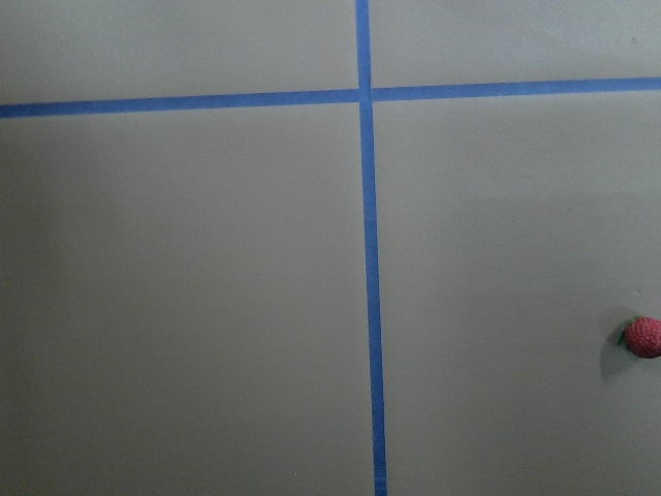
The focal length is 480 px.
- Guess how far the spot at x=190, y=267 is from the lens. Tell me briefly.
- Somewhere near 0.367 meters.
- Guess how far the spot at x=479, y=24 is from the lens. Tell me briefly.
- Somewhere near 0.357 meters.
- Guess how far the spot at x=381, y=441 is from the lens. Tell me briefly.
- Somewhere near 0.377 meters.
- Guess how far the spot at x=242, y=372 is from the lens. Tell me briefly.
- Somewhere near 0.373 meters.
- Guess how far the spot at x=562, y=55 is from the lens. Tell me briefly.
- Somewhere near 0.359 meters.
